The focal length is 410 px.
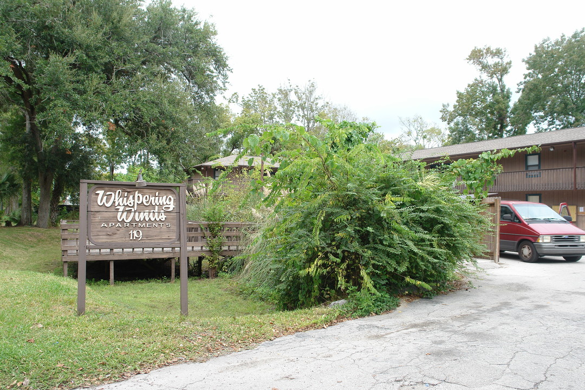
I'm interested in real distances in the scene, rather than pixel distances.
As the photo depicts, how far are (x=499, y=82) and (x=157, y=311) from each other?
4360 centimetres

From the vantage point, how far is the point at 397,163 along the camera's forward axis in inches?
294

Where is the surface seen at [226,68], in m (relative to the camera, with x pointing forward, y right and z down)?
(21.03, -3.41, -6.55)

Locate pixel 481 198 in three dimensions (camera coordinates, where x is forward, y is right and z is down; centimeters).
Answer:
(811, 377, 7)

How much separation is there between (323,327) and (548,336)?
96.7 inches

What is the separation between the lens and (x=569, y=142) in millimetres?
22172

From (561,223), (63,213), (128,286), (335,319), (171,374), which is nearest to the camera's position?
(171,374)

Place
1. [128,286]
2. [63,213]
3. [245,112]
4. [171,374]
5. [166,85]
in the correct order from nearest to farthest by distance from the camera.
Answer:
[171,374], [128,286], [166,85], [63,213], [245,112]

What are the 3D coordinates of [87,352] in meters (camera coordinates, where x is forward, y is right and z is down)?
(3.84, -1.94, 1.49)

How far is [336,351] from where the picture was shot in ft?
13.3

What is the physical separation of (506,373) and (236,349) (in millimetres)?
2497

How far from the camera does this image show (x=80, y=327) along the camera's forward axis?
15.2ft

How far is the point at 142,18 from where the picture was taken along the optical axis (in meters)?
17.8

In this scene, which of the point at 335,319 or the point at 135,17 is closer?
the point at 335,319

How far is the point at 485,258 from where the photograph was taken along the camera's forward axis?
11750mm

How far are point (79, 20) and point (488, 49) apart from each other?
39479 millimetres

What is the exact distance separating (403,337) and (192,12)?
19446 millimetres

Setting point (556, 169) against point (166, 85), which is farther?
point (556, 169)

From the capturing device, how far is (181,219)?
585 centimetres

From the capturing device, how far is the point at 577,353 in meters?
3.79

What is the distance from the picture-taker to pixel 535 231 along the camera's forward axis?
1145 cm

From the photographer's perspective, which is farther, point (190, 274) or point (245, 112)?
point (245, 112)

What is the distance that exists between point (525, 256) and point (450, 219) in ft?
22.2
